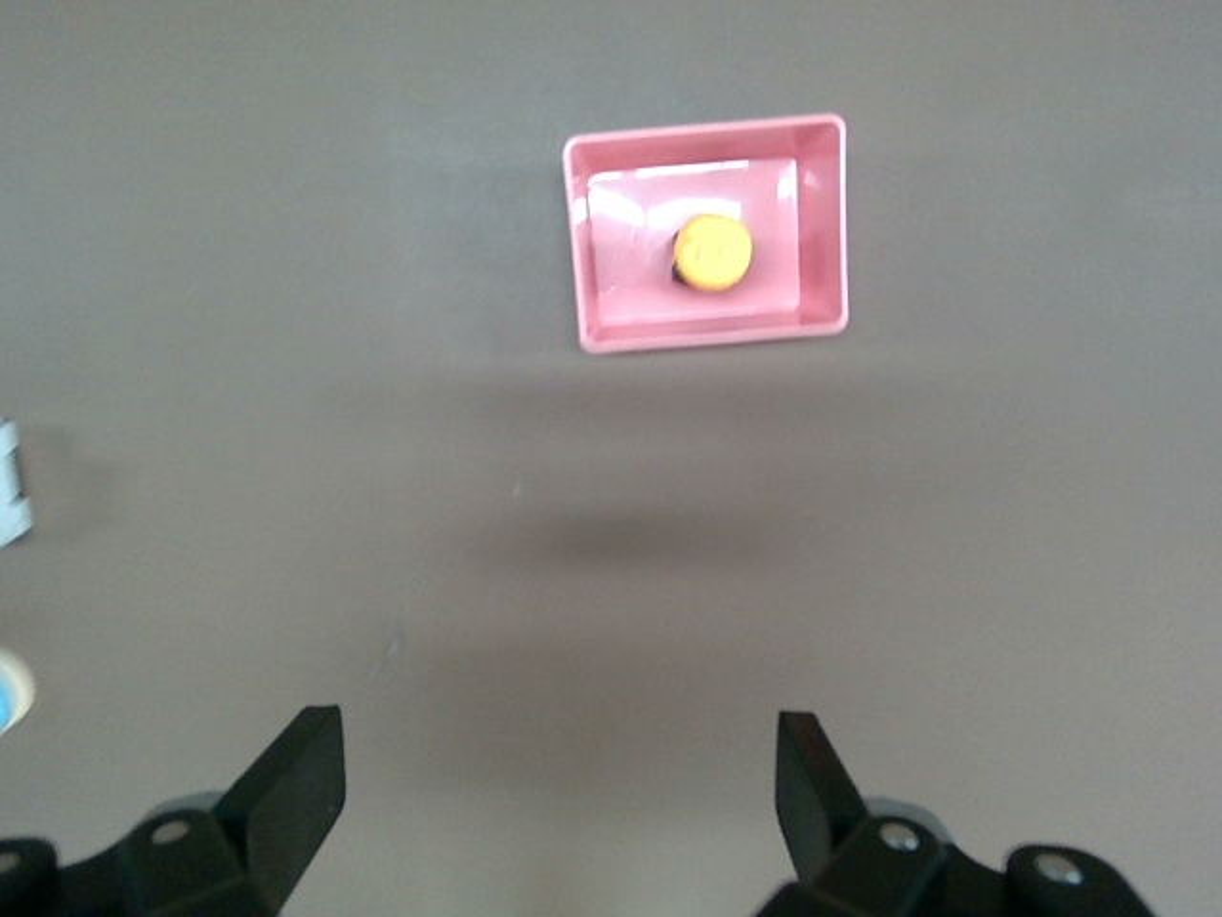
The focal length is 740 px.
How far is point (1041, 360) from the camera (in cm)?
47.2
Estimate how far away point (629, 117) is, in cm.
43.9
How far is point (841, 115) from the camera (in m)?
0.439
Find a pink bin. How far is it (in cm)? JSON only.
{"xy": [770, 172], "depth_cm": 44.3}
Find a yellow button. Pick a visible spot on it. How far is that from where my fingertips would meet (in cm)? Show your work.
Where the fingertips would meet: at (567, 730), depth ≈ 16.4 cm
Yellow button: at (711, 243), depth ≈ 37.8 cm
Forward = object depth − fingertip depth = 37.8 − 16.4 = 21.4 cm
Right of the fingertips ≈ 6.0 cm
Down from the fingertips ≈ -17.1 cm
Straight-line distance = √(forward² + right² + down²) = √(21.4² + 6.0² + (-17.1)²) = 28.0 cm
